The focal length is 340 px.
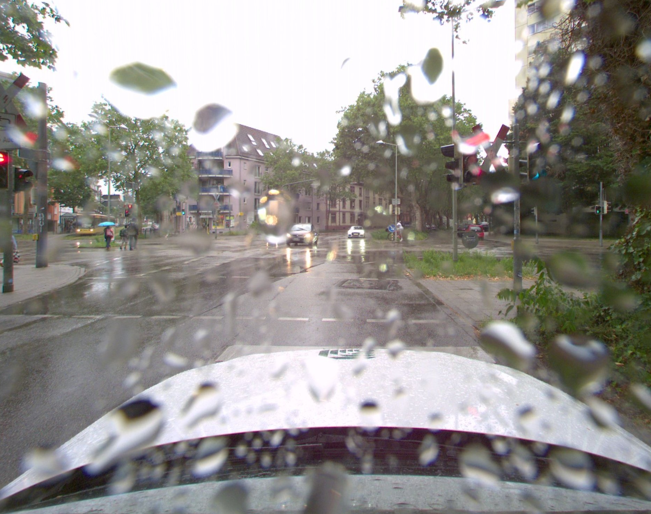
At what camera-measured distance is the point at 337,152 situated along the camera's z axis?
127ft

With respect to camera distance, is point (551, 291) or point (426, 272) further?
point (426, 272)

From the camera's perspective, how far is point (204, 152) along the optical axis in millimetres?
52264

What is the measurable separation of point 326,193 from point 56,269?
2135 inches

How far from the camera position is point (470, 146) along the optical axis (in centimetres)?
657

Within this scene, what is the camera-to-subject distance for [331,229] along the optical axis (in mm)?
68099

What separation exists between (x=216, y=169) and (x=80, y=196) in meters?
24.9

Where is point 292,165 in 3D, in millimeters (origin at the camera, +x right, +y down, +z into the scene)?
(-5211, -14234, 52709)

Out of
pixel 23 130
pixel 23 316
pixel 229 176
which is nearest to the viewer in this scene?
pixel 23 316

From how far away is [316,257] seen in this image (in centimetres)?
1412

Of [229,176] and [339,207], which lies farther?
[339,207]

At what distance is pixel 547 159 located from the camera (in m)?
6.28

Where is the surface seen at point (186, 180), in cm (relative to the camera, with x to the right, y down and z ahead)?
(-1534, -848, 3781)

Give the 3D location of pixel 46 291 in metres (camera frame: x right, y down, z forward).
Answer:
(-6.42, 0.76, 8.32)

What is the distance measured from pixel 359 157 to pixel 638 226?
1282 inches

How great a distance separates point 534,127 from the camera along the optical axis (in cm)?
627

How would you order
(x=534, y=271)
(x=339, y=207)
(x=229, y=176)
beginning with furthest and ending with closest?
(x=339, y=207) > (x=229, y=176) > (x=534, y=271)

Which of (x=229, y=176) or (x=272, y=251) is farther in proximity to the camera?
(x=229, y=176)

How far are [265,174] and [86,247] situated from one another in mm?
31784

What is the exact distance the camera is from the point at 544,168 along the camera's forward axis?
6307 mm

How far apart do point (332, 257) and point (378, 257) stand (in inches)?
561

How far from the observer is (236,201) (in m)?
53.6

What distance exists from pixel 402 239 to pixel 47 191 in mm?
25461
